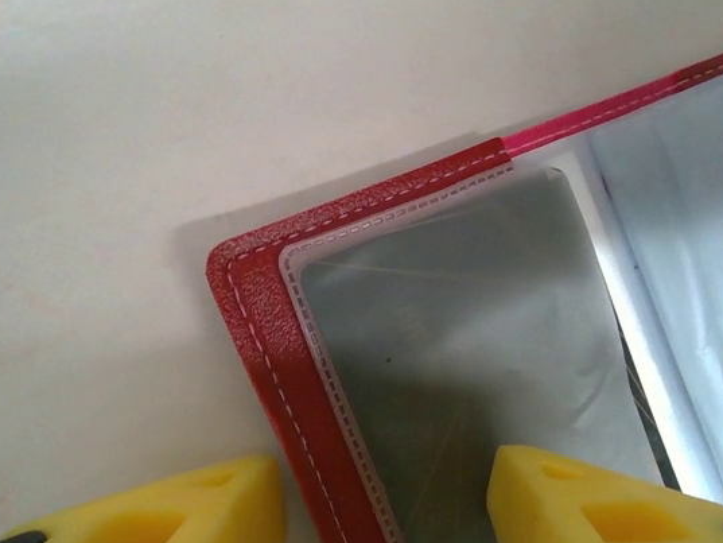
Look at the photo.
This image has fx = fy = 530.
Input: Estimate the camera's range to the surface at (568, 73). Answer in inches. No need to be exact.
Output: 4 in
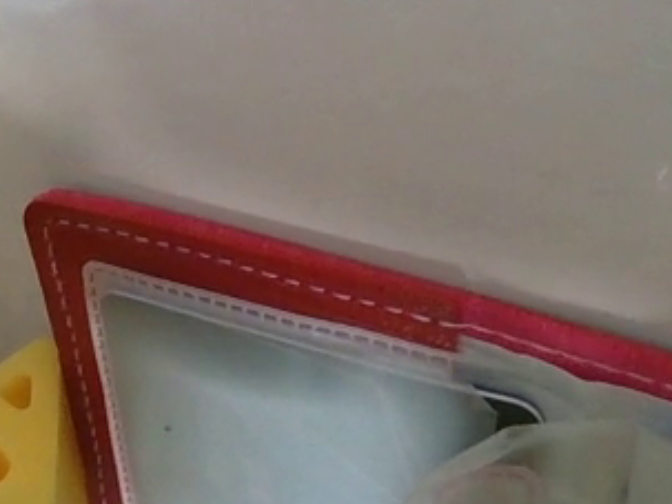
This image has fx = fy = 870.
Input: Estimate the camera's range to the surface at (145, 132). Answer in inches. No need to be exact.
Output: 4 in
